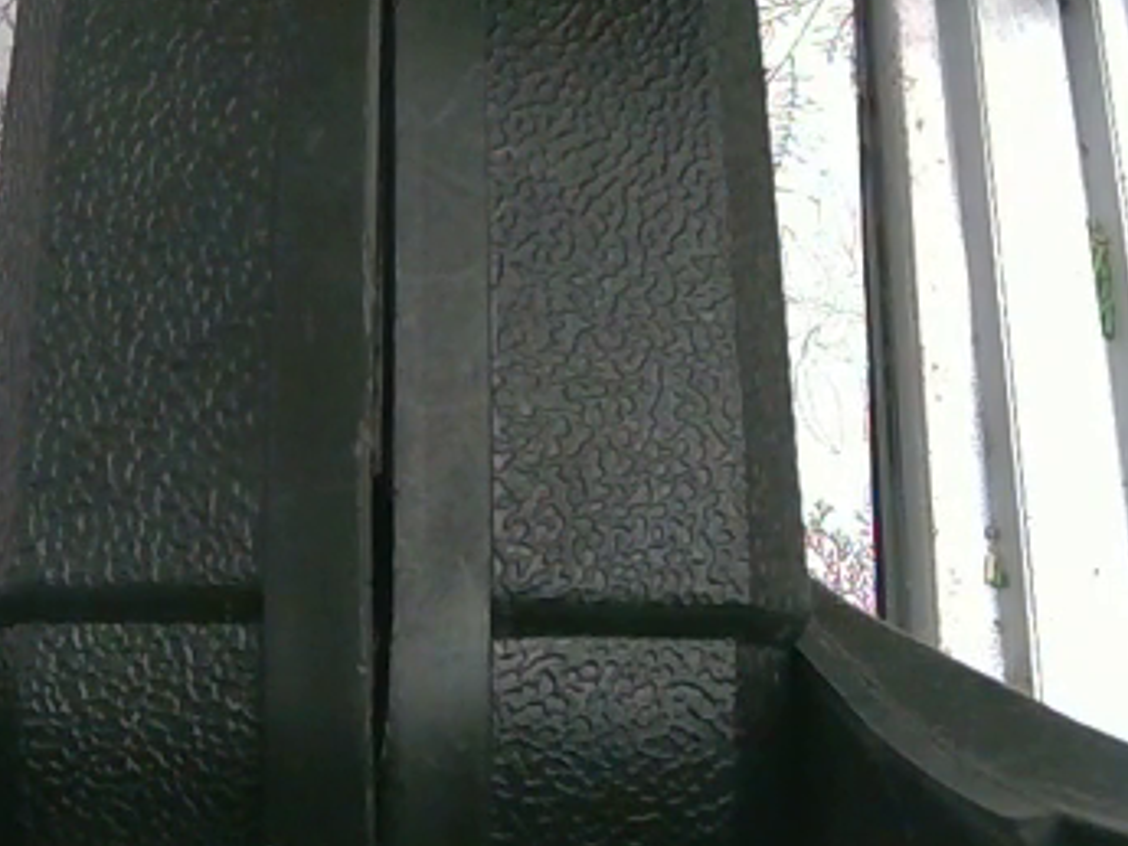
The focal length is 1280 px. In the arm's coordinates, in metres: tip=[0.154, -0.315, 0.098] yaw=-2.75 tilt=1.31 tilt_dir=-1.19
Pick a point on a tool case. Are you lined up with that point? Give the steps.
Tool case: at (573, 227)
Where the gripper would land if lowered straight down: (384, 534)
Gap right in the picture ≈ 0.013 m
Gap up in the picture ≈ 0.007 m
Picture right, in the arm's axes = (cos(yaw), sin(yaw)) = (cos(-2.75), sin(-2.75)) = (-0.924, -0.382)
Picture up, in the arm's axes = (-sin(yaw), cos(yaw)) = (0.382, -0.924)
Move = gap right × picture right + gap up × picture up = 0.013 × (-0.924, -0.382) + 0.007 × (0.382, -0.924) = (-0.009, -0.011) m
Goal = tip + move = (0.154, -0.315) + (-0.009, -0.011) = (0.145, -0.326) m
Length of the move = √((-0.009)² + (-0.011)²) = 0.014 m
Lined up (within 0.02 m)? 0.014 < 0.02, so yes
